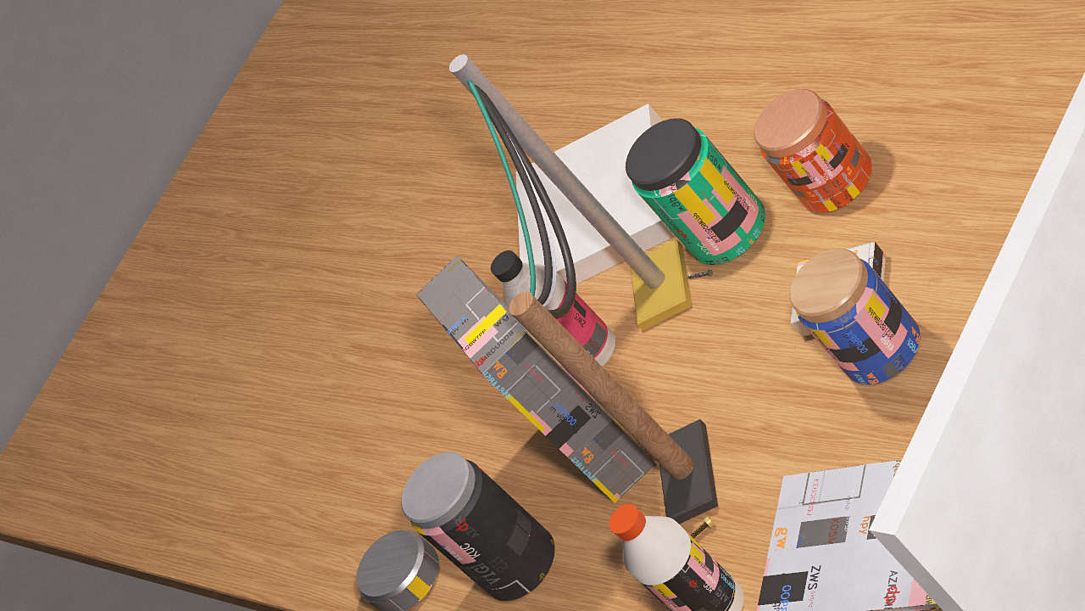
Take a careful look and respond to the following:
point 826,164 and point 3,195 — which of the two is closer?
point 826,164

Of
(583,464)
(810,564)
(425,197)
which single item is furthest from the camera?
(425,197)

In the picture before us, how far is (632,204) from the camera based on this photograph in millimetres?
2628

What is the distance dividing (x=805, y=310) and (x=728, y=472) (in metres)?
0.197

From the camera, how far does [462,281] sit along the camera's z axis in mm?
2380

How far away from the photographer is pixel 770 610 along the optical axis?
221.8 cm

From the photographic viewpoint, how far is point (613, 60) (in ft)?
9.348

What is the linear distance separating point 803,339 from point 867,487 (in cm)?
21.9

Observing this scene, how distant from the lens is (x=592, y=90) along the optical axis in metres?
2.838

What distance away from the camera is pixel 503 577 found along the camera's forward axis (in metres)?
2.390

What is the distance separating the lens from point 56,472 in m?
3.005

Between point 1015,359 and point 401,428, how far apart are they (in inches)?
45.67

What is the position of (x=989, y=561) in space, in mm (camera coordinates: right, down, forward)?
(292, 167, 1617)

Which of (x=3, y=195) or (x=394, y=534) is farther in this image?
(x=3, y=195)

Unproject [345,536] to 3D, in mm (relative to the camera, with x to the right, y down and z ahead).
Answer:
(-209, 245, 2627)

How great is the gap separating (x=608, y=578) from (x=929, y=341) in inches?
14.94

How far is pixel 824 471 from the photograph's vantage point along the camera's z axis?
2279 mm

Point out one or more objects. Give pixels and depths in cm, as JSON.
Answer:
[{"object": "box", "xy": [534, 379], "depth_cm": 231.1}, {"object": "jar", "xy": [812, 150], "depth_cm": 242.6}]
